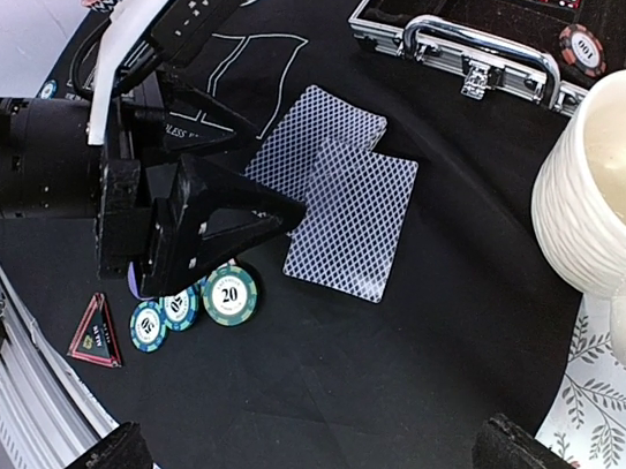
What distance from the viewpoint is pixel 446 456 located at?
18.3 cm

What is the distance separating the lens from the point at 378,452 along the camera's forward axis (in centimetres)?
19.7

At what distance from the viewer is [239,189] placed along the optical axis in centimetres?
15.4

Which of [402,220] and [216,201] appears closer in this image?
[216,201]

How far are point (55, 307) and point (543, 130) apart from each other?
438 millimetres

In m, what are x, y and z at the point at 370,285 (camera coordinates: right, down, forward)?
(0.034, 0.029, 0.226)

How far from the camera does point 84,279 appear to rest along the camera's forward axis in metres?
0.320

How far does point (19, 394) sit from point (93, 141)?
0.365 metres

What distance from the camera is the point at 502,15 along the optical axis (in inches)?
9.64

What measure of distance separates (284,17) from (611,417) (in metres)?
0.391

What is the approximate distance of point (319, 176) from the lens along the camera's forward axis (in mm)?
236

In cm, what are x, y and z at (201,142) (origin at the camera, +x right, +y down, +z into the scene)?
(-6.9, -5.7, 23.2)

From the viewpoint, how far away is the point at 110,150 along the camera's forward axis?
0.430 ft

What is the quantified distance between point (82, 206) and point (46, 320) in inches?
10.22

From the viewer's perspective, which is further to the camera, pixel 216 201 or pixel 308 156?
pixel 308 156

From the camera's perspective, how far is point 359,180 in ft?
0.760

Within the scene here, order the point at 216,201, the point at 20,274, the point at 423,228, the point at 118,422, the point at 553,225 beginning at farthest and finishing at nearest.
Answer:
1. the point at 20,274
2. the point at 118,422
3. the point at 423,228
4. the point at 553,225
5. the point at 216,201

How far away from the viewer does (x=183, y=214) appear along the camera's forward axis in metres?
0.140

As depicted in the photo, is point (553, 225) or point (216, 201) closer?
point (216, 201)

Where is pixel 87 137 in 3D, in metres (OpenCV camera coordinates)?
(-0.095, -0.041, 0.143)

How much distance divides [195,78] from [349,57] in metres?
0.151

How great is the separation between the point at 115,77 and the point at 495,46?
19.9 centimetres

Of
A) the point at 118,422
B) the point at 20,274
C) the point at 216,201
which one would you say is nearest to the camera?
the point at 216,201
